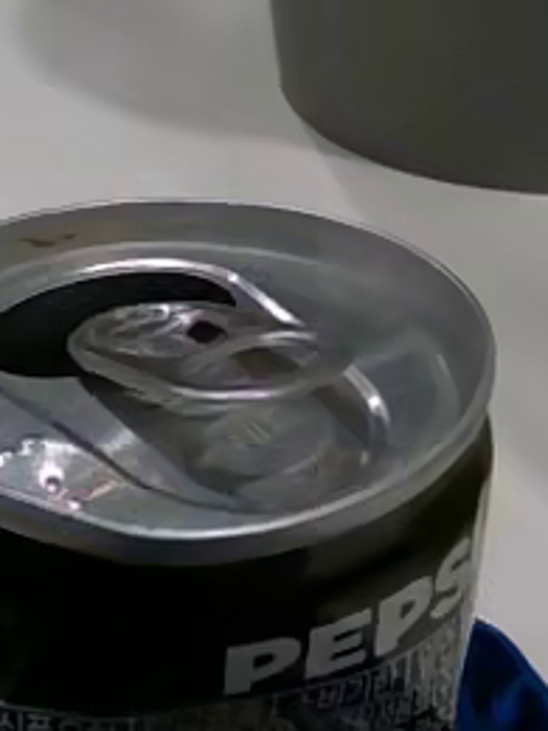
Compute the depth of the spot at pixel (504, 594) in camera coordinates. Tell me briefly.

200 millimeters from the camera.

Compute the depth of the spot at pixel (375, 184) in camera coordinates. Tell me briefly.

305 millimeters from the camera.

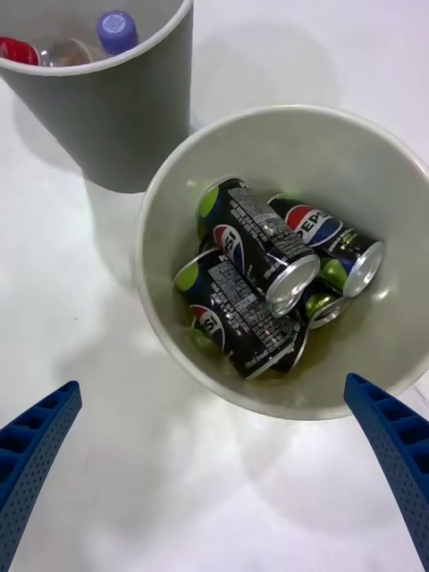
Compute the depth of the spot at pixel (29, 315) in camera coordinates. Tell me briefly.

433 millimeters from the camera.

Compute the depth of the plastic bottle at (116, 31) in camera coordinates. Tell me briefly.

360 millimeters from the camera.

